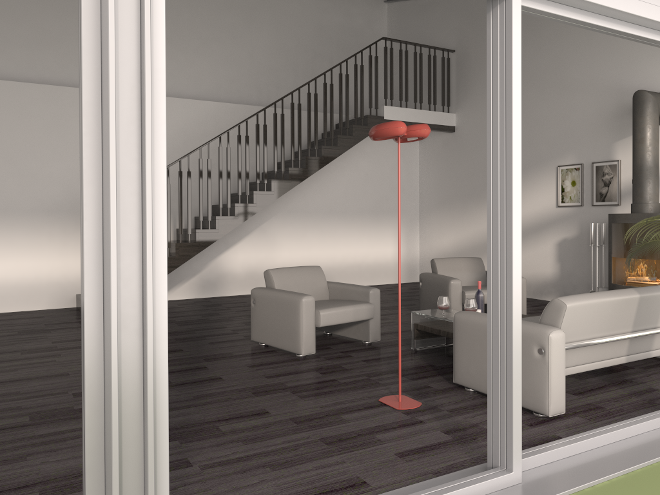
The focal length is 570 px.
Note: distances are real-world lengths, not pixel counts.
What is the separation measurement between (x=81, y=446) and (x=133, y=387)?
5.41 feet

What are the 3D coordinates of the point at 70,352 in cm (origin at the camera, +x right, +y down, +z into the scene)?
(-234, 114, 515)

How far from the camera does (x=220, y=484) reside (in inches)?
101

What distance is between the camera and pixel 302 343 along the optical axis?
15.9ft

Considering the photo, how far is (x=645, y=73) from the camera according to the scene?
6947 mm

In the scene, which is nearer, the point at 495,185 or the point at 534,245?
the point at 495,185

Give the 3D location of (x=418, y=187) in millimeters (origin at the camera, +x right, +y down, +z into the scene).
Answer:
(1667, -706, 10747)

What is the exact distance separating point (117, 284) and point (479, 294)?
4.03m

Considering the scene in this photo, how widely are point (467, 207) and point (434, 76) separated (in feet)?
7.51

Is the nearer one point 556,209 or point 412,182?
point 556,209

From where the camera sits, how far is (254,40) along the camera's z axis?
400 inches

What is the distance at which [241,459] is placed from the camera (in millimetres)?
2836

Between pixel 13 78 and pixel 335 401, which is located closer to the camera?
pixel 335 401

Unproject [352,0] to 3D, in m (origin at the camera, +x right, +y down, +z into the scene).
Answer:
(0.45, -4.40, 11.17)

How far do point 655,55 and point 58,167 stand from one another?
25.3 ft

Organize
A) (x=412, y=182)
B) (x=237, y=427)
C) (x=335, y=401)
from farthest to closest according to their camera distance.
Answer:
(x=412, y=182) → (x=335, y=401) → (x=237, y=427)

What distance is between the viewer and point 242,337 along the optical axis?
5768 millimetres

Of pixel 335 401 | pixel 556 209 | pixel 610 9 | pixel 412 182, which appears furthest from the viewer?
pixel 412 182

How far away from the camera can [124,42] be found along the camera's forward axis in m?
1.68

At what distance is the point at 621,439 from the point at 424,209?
25.4 ft

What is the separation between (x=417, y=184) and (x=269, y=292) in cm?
610

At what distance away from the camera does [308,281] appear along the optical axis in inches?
223

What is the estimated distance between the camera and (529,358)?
343 centimetres
